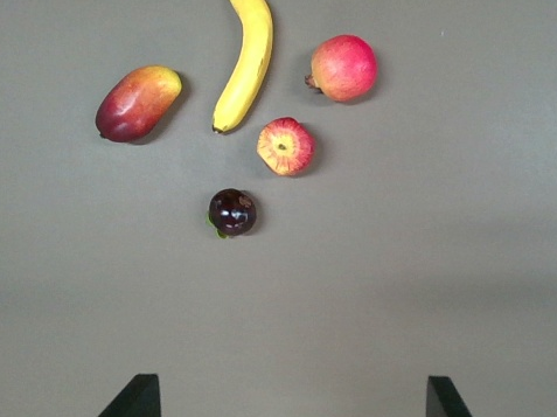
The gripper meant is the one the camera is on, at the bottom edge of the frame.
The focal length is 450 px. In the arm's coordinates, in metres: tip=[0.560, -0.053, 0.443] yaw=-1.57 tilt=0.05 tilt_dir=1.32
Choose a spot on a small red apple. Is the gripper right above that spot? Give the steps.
Small red apple: pixel (285, 141)
Spot straight below the gripper: (331, 249)
Error right in the image: about -0.051 m
Error up in the image: about 0.137 m
Image right, in the arm's axes = (cos(yaw), sin(yaw)) = (cos(-1.57), sin(-1.57)) = (0.001, -1.000)
Image up, in the arm's axes = (-sin(yaw), cos(yaw)) = (1.000, 0.001)
Move = error right * image right + error up * image up = -0.051 * (0.001, -1.000) + 0.137 * (1.000, 0.001) = (0.137, 0.051) m
Goal = tip + move = (0.560, -0.053) + (0.137, 0.051) = (0.697, -0.002) m
Distance to move = sqrt(0.137^2 + 0.051^2) = 0.146 m
Lined up (within 0.02 m)? 0.146 >= 0.02, so no
